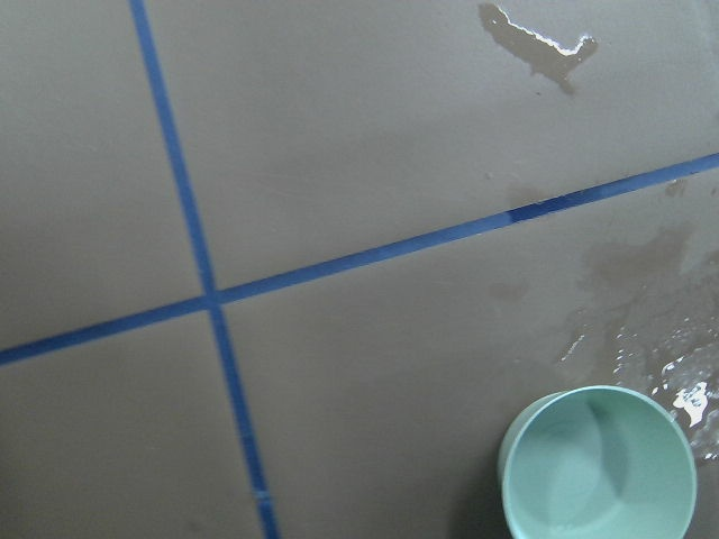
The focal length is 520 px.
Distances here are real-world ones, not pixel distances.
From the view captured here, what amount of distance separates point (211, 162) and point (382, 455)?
0.745ft

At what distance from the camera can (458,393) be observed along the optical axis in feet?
1.157

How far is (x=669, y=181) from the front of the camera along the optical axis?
1.222ft

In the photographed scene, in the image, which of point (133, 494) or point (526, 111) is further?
point (526, 111)

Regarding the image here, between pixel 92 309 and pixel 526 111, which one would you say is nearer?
pixel 92 309

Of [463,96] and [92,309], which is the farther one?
[463,96]

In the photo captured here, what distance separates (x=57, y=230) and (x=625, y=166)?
39.1 centimetres

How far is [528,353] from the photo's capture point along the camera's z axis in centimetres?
35.8

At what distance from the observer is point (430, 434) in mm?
350

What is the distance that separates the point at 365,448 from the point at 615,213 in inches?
9.35

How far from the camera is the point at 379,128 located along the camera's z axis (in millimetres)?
362

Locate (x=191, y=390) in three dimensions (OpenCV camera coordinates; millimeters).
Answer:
(-110, 77, 342)

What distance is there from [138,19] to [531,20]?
275 mm

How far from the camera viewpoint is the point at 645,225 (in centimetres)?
36.9

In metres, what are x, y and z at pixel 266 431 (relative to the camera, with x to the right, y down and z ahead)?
(-0.061, 0.105, 0.343)

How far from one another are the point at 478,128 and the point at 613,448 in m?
0.237

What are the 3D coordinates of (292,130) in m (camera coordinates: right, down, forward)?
(-0.046, -0.097, 0.358)

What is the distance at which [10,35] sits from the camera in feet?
1.147

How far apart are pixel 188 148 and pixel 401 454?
0.819 feet

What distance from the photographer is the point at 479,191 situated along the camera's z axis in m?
0.363

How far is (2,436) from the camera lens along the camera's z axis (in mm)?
332
